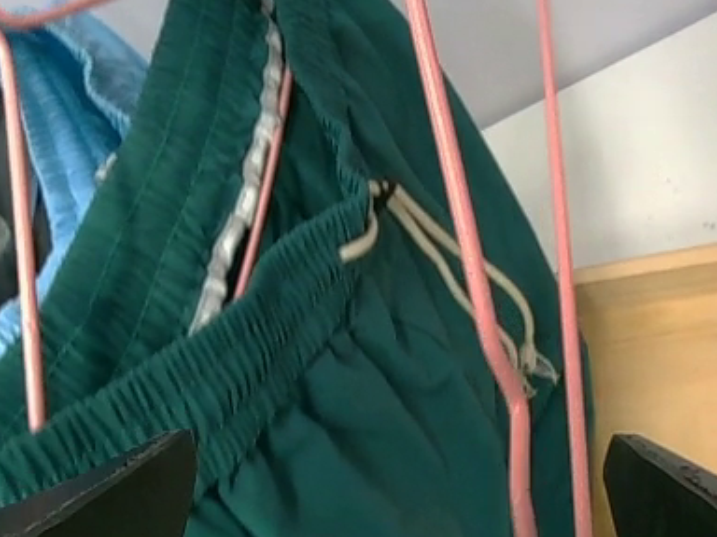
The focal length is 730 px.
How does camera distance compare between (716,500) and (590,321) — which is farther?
(590,321)

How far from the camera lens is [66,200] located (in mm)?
382

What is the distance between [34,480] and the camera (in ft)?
0.725

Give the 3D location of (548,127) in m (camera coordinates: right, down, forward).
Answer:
(0.187, -0.137, 0.719)

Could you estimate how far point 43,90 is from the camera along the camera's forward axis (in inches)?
15.57

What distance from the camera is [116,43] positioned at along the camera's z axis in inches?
16.31

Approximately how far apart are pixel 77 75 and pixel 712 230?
0.480 metres

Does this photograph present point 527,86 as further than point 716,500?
Yes

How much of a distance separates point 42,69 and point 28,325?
19.5 cm

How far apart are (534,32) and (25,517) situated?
69.9cm

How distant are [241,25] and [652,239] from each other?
0.410 m

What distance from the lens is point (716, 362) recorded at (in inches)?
20.53

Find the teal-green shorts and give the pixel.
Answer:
[340, 472]

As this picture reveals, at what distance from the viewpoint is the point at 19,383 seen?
0.803ft

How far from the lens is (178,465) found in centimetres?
12.7

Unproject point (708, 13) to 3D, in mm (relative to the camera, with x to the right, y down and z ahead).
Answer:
(335, -242, 694)

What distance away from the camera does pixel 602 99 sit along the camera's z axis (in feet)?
2.354

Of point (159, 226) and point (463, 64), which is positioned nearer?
point (159, 226)
